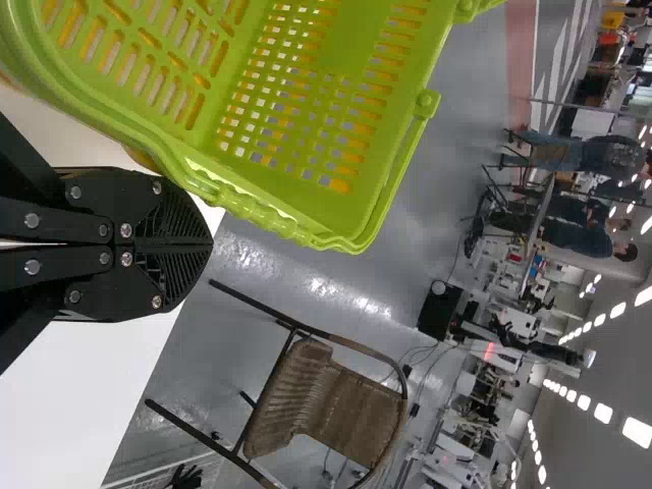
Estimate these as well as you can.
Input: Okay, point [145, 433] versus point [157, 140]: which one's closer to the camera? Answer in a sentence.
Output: Point [157, 140] is closest.
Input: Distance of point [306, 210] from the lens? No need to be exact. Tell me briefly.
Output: Maybe 13 inches.
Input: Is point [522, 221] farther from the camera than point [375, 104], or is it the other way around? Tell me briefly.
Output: Probably point [522, 221].
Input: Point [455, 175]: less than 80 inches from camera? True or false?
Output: false
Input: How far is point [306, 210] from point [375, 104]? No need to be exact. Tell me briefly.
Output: ~4 inches
